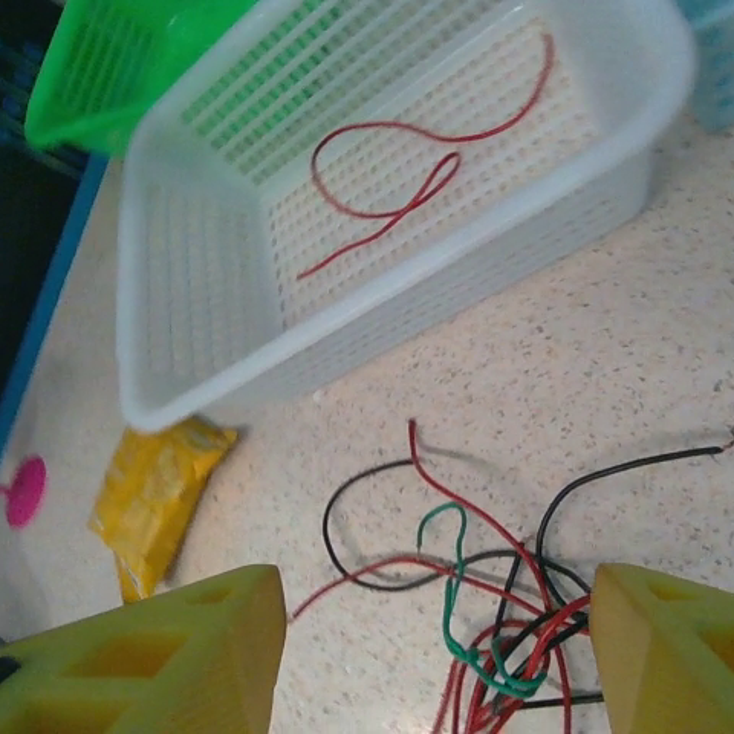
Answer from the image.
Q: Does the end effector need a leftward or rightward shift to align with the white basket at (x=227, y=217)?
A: left
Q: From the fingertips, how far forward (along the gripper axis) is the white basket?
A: 16.2 in
